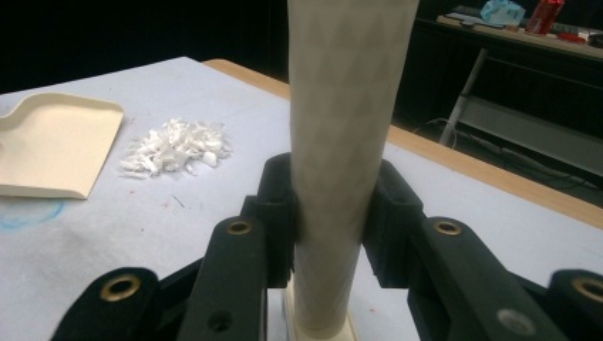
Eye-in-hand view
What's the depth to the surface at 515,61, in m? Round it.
1.36m

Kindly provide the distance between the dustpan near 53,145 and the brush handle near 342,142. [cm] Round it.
44cm

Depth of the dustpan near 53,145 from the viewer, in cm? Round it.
37cm

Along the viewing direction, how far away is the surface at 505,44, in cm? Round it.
94cm

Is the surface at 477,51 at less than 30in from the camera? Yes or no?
no

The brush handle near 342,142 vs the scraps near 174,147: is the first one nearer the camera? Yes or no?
yes

